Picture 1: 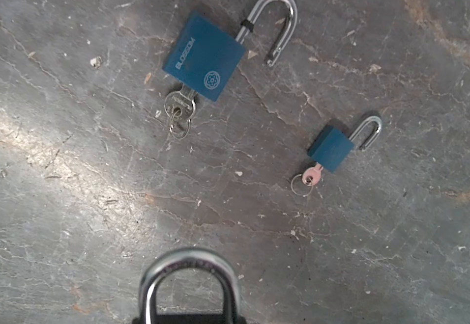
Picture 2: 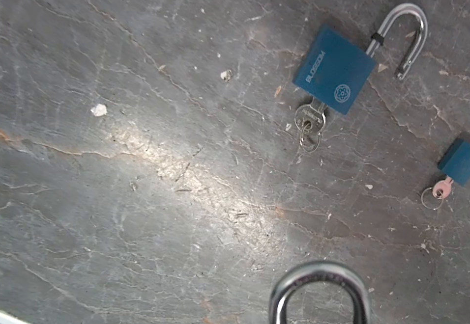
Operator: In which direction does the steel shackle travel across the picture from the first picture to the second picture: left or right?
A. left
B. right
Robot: B
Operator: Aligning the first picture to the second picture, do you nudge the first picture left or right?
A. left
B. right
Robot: B
